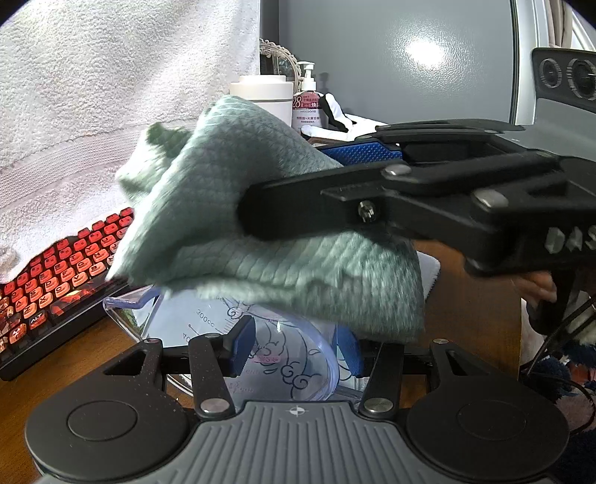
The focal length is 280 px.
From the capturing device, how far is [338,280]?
83 mm

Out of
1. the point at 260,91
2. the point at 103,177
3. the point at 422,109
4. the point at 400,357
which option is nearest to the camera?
the point at 400,357

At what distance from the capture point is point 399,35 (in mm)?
363

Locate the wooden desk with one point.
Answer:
(70, 357)

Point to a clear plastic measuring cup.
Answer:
[273, 353]

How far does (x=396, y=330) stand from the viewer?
86mm

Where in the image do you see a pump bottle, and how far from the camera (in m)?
[307,104], 0.437 m

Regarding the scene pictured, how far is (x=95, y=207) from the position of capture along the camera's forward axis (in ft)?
0.838

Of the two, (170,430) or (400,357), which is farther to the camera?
(400,357)

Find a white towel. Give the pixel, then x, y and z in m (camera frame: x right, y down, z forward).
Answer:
(111, 75), at (-0.208, -0.202, 0.202)

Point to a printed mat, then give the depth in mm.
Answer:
[428, 268], 225 mm

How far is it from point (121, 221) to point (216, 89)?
23.3 cm

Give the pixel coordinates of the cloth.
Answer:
[260, 262]

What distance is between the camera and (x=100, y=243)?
0.706 ft

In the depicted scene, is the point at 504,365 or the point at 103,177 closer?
the point at 504,365

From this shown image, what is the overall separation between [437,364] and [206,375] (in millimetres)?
69

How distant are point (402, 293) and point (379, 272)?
11 mm

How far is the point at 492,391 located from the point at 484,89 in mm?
513

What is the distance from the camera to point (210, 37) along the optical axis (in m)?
0.287

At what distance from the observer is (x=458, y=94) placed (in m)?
0.368

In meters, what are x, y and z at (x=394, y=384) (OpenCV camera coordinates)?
(0.026, 0.034, 0.067)

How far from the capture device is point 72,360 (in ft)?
0.463

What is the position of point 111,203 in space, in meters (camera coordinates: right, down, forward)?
(-0.226, -0.065, 0.272)
